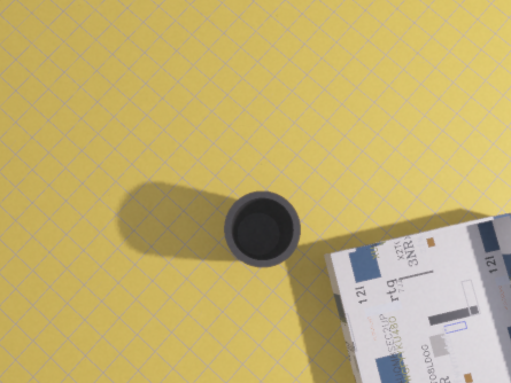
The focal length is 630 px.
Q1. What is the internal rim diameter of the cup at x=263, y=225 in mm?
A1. 41

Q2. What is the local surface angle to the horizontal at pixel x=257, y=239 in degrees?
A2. 0

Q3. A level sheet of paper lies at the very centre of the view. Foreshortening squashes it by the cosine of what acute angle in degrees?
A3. 7

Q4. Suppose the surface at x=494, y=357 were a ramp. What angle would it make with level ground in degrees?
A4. 0

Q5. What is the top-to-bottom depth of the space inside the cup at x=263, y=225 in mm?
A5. 71

